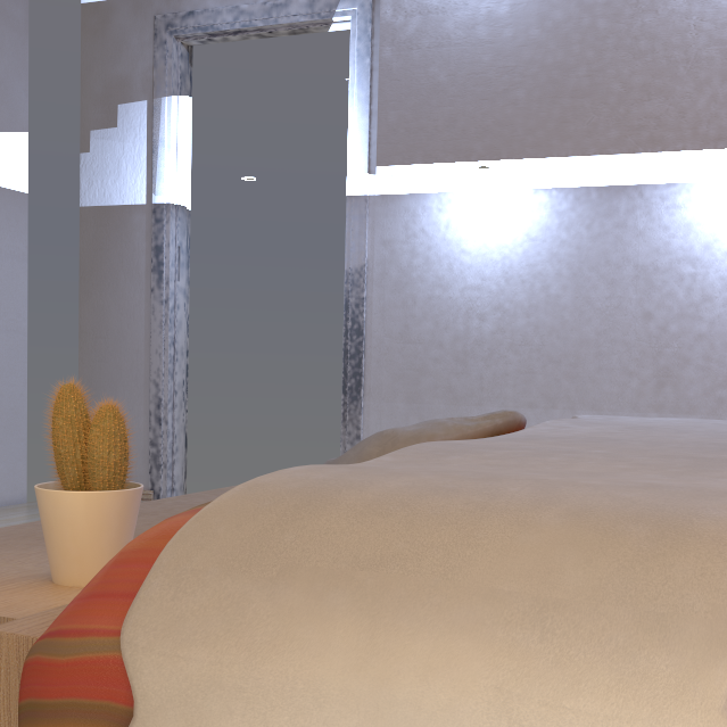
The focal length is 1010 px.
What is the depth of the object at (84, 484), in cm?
139.1
